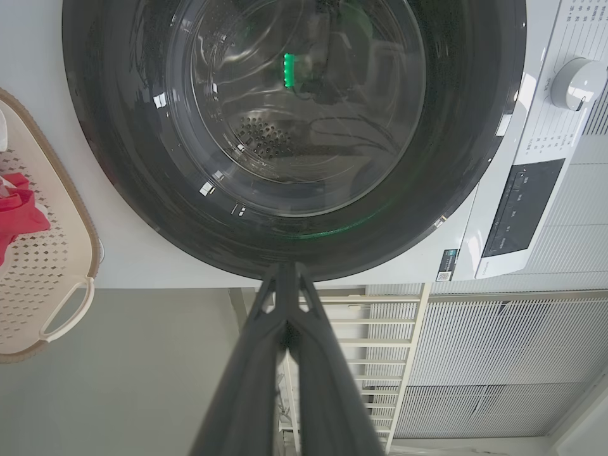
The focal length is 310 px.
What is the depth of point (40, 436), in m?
0.526
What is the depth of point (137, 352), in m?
0.850
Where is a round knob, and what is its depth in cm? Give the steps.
Pixel: (580, 80)
Edge pixels: (571, 109), (585, 59)
Apparent span = √((585 − 571)² + (109 − 59)²) = 52 px
Real span ≈ 6.4 cm
Distance from the camera = focal length × real span / apparent span = 310 × 6.4 / 52 = 38.2 cm
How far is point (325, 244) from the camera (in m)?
0.468
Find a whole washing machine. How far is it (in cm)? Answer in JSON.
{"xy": [304, 125], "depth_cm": 42.3}
